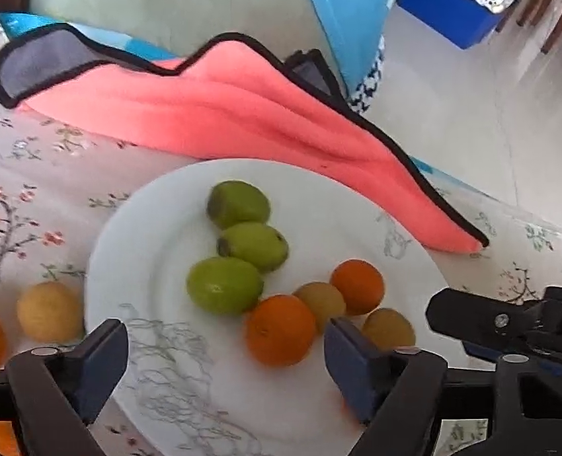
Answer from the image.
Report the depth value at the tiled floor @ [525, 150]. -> Approx. 1.296 m.
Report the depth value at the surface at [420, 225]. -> Approx. 0.331 m.
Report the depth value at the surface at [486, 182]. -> Approx. 1.093 m.
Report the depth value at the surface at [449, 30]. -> Approx. 1.611 m.
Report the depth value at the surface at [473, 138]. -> Approx. 1.208 m.
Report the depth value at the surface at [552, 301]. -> Approx. 0.131 m.
